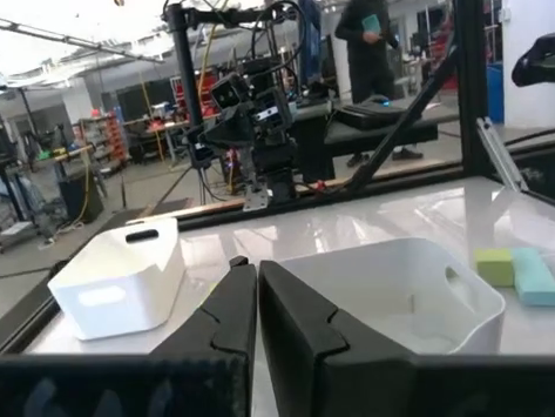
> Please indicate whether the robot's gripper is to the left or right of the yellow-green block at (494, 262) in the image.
left
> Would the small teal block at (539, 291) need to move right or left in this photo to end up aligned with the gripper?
left
